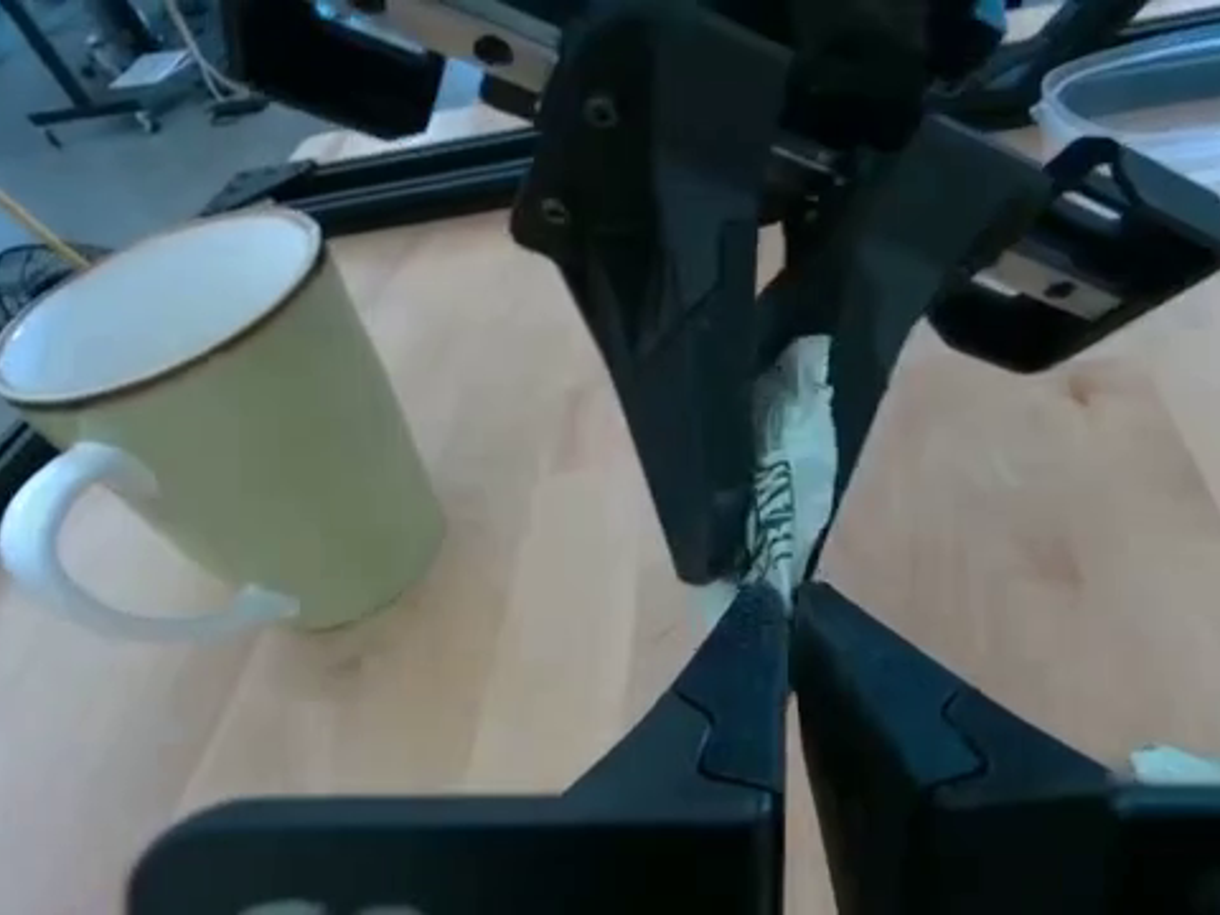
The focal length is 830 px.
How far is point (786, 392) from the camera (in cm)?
13.0
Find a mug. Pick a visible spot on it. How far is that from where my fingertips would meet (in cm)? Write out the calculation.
Where the fingertips would meet: pixel (779, 610), depth ≈ 11.0 cm
Mug: pixel (191, 367), depth ≈ 20.8 cm
Ahead = object depth − fingertip depth = 20.8 − 11.0 = 9.8 cm
Right of the fingertips ≈ -14.0 cm
Down from the fingertips ≈ -4.4 cm
Total distance = √(ahead² + right² + down²) = √(9.8² + (-14.0)² + (-4.4)²) = 17.6 cm
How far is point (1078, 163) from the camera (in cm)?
15.8
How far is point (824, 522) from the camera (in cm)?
12.1
